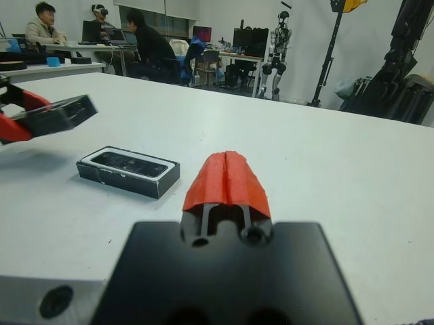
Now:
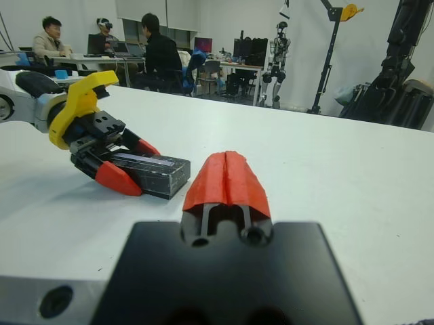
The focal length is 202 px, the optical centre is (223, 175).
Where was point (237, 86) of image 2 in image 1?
[236, 77]
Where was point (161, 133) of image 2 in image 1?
[155, 125]
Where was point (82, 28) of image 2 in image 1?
[77, 15]
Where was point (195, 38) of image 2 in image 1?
[194, 27]
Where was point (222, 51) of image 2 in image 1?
[221, 40]
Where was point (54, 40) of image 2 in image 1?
[48, 26]
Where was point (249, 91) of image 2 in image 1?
[248, 82]
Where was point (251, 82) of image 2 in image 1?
[250, 73]
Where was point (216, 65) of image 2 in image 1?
[215, 55]
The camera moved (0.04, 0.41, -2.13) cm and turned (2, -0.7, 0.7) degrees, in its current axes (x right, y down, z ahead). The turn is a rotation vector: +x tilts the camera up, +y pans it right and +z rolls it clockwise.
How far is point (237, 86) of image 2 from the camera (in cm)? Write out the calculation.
Same point in image 1: (236, 77)
Lens distortion: small
Without the rotation = (236, 77) rotated by (-2, 0.7, -0.7) degrees = (237, 85)
Parallax in y = 85 − 86 = -1 px, too small to triangulate
Depth by eye ≈ 327.0 cm
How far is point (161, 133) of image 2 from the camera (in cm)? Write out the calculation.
Same point in image 1: (155, 125)
Lens distortion: small
Without the rotation = (155, 125) rotated by (-2, 0.7, -0.7) degrees = (158, 133)
Parallax in x = 158 − 161 = -3 px, too small to triangulate
Depth by eye ≈ 40.5 cm
